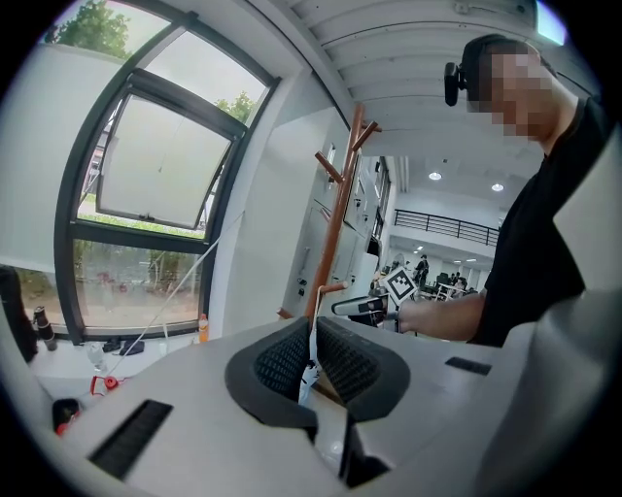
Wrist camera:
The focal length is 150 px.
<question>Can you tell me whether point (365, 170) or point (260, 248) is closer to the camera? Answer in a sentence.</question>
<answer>It looks like point (260, 248) is nearer.</answer>
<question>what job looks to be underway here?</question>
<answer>Probably hanging a corded item on a peg rack</answer>
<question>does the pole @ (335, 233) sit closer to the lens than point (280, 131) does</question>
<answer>yes</answer>
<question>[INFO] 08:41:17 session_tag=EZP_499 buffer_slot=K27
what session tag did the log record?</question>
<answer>The session tag is EZP_499.</answer>
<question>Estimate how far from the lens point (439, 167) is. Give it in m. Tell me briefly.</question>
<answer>Close to 4.129m.</answer>
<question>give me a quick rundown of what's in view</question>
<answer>A gripper with black textured jaws is in the foreground, with a thin white cord or strap between them. Behind it are a wooden stand with pegs, a tilted-open window on the left, and a person in a black top with a device on their head on the right. Further back there's a bright hall with a railed upper level and some people.</answer>
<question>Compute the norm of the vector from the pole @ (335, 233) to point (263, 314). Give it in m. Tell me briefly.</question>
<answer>Estimated: 0.464m.</answer>
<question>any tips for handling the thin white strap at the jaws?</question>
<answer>Grip it gently and move slowly so it doesn't slip or snag.</answer>
